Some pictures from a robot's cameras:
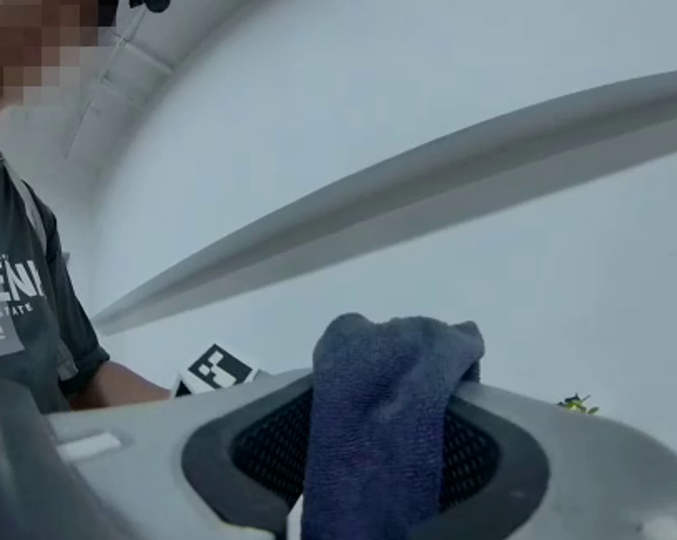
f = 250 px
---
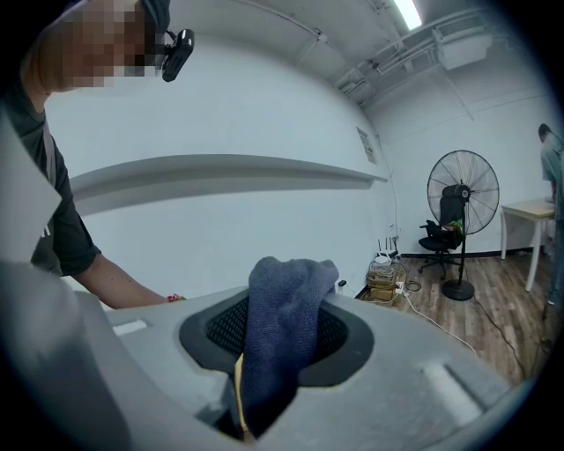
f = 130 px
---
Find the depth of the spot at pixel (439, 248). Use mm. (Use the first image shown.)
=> In camera coordinates, the spot at pixel (439, 248) has a depth of 596 mm.
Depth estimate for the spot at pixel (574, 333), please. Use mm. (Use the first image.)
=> The depth of the spot at pixel (574, 333) is 418 mm.
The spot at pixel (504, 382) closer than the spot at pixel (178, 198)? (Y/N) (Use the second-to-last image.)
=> Y
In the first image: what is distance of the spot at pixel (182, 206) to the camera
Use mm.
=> The distance from the camera to the spot at pixel (182, 206) is 962 mm.
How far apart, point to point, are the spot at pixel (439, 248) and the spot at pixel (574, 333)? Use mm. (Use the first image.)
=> The distance of the spot at pixel (439, 248) from the spot at pixel (574, 333) is about 388 mm.
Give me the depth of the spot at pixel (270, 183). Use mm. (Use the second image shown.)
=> The estimated depth of the spot at pixel (270, 183) from the camera is 871 mm.
